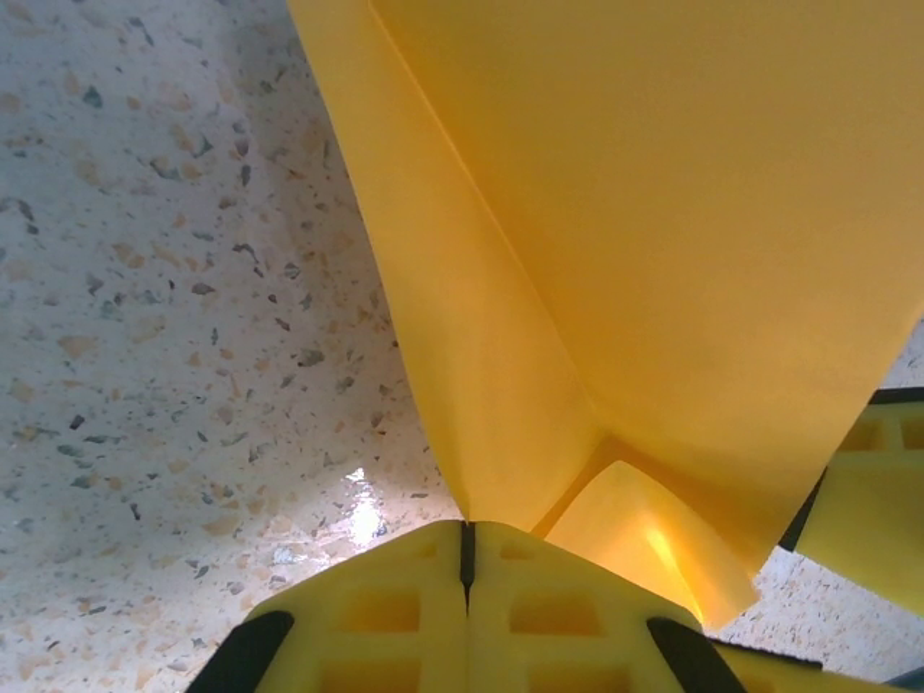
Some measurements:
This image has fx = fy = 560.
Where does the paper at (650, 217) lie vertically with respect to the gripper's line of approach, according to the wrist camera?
up 49 millimetres
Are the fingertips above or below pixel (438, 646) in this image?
above
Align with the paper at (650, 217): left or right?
right
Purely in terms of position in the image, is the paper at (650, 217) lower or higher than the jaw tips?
higher
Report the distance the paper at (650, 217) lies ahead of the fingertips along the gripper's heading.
approx. 29 millimetres
